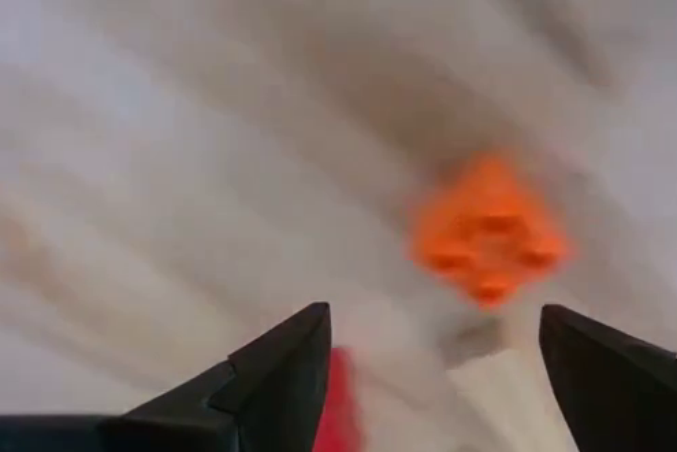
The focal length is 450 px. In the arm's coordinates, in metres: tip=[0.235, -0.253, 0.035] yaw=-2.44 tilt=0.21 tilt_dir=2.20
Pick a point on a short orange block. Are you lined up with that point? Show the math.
Short orange block: at (490, 243)
Where the gripper would land: (438, 268)
Offset right in the image: about 0.013 m
Offset up in the image: about 0.010 m
Image right, in the arm's axes = (cos(yaw), sin(yaw)) = (cos(-2.44), sin(-2.44)) = (-0.764, -0.645)
Image up, in the arm's axes = (-sin(yaw), cos(yaw)) = (0.645, -0.764)
Move = offset right * image right + offset up * image up = 0.013 * (-0.764, -0.645) + 0.010 * (0.645, -0.764) = (-0.003, -0.016) m
New position = tip + move = (0.235, -0.253) + (-0.003, -0.016) = (0.232, -0.269) m
Length of the move = sqrt((-0.003)^2 + (-0.016)^2) = 0.016 m
Lined up (within 0.02 m)? 0.016 < 0.02, so yes
